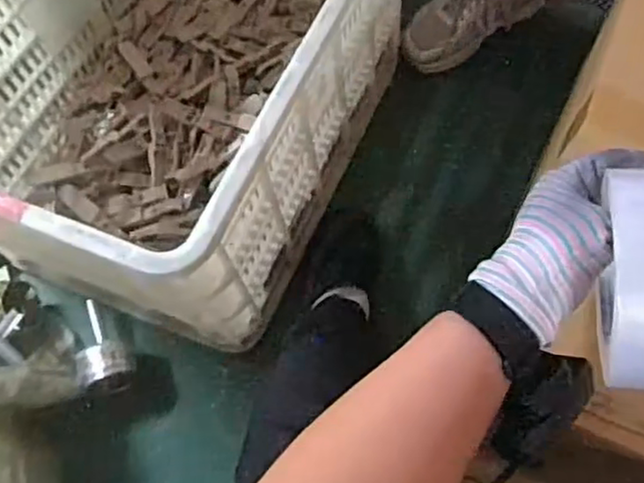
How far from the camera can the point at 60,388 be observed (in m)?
0.770

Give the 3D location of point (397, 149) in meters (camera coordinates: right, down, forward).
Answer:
(0.117, -0.141, 0.982)

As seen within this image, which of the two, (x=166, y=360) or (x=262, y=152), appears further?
(x=166, y=360)

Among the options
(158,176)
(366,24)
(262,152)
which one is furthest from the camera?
(158,176)

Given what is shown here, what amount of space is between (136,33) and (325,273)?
418mm

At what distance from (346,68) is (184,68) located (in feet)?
0.837

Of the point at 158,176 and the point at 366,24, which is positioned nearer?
the point at 366,24

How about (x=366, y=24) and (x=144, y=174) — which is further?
(x=144, y=174)

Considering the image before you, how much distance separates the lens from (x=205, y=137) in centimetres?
88.0

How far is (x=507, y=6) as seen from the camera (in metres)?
0.944

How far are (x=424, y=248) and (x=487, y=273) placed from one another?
0.521m

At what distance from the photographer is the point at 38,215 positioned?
57.9 centimetres

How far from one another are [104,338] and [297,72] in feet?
1.327

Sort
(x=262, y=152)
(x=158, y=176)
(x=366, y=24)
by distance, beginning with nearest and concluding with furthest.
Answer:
1. (x=262, y=152)
2. (x=366, y=24)
3. (x=158, y=176)

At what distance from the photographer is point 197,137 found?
34.65 inches

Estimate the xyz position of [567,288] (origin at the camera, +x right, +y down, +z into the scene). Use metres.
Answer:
(0.143, 0.027, 0.367)

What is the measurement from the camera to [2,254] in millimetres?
873

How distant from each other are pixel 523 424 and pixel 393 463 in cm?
9.4

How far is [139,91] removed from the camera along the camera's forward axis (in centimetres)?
91.7

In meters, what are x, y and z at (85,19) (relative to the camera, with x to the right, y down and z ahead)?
(-0.292, -0.283, 0.870)

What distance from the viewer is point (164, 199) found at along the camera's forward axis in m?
0.872

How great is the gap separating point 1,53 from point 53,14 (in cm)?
8.5

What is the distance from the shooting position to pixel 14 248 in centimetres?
86.2
